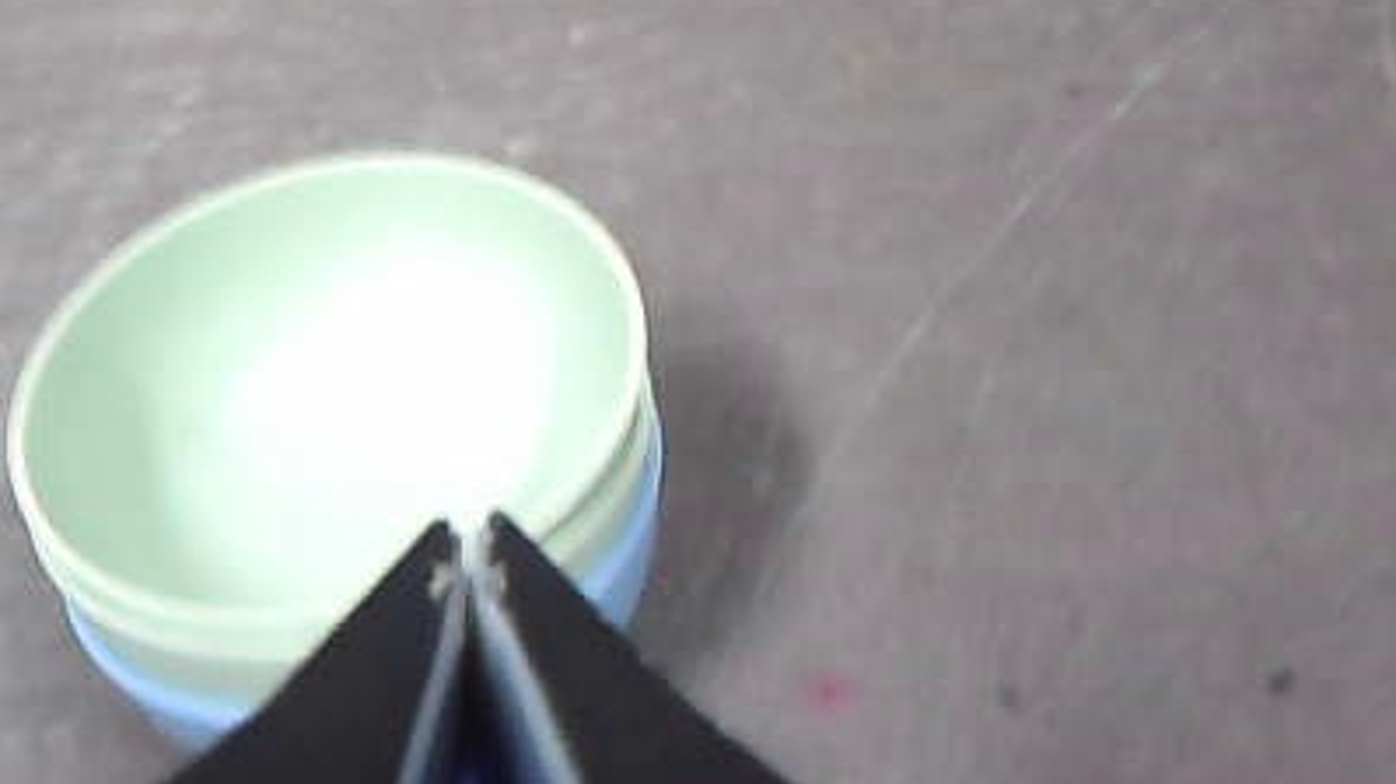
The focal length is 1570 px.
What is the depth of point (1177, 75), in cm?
50.8
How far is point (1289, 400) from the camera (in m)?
0.39
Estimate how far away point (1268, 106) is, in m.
0.48
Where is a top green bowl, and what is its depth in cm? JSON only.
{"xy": [334, 386], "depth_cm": 40.0}
